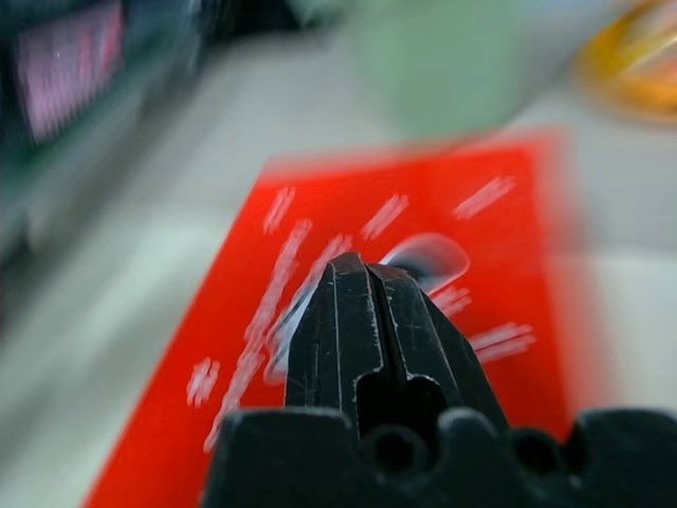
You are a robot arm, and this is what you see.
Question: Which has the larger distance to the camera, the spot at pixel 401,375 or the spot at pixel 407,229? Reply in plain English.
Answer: The spot at pixel 407,229 is the farther one.

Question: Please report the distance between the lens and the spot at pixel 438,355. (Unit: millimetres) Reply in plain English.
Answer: Its depth is about 65 mm.

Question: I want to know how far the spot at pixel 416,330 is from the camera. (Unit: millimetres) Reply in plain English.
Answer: Somewhere near 68 mm.

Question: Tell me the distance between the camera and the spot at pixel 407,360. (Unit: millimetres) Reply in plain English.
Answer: Roughly 63 mm.

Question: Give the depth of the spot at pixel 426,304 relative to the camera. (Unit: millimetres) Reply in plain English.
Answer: About 75 mm from the camera.

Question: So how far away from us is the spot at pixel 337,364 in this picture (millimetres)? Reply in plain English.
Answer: Around 63 mm.

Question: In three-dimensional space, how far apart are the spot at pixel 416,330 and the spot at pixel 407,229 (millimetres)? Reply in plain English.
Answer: Close to 99 mm.

